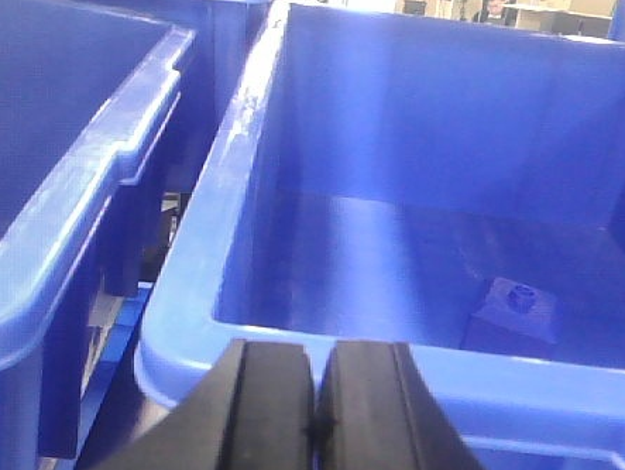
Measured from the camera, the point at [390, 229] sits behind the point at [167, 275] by 40.3 centimetres.
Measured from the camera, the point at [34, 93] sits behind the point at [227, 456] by 38.5 centimetres.
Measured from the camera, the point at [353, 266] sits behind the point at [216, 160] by 26.9 centimetres.
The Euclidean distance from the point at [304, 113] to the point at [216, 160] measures 34.6 centimetres.
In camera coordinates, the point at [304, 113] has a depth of 60.3 centimetres.
